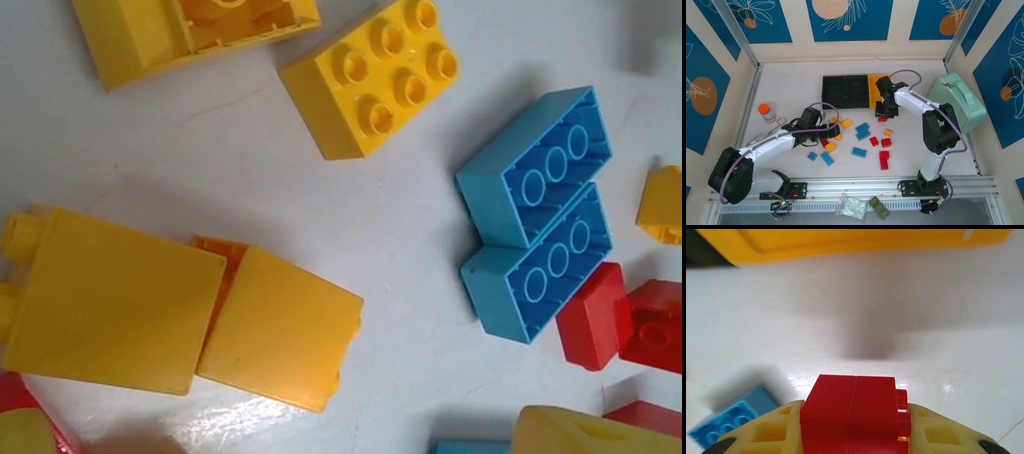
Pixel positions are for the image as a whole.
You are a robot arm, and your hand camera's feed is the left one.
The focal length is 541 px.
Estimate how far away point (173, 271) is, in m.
0.113
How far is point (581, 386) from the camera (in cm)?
25.6
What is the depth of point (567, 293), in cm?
20.4
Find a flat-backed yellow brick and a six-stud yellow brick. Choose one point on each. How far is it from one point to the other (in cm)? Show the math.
Flat-backed yellow brick: at (108, 299), depth ≈ 10.6 cm
Six-stud yellow brick: at (375, 73), depth ≈ 15.3 cm
Gap across the image ≈ 8.5 cm
Depth gap = 15.3 - 10.6 = 4.7 cm
Distance = sqrt(gap across the image^2 + depth gap^2) = sqrt(8.5^2 + 4.7^2) = 9.7 cm
